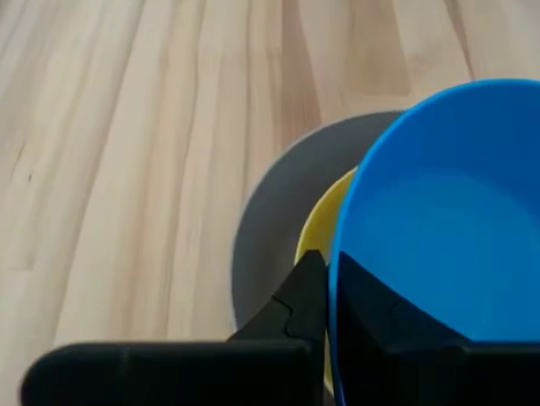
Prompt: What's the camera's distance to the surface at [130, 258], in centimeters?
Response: 20.4 cm.

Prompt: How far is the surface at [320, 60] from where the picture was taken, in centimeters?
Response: Roughly 27.3 cm.

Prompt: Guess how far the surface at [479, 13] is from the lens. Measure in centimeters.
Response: Maybe 29.3 cm.

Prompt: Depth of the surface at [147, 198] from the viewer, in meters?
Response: Approximately 0.221 m.

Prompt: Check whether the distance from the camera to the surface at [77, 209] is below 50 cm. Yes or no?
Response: yes

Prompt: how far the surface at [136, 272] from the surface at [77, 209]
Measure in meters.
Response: Around 0.055 m.

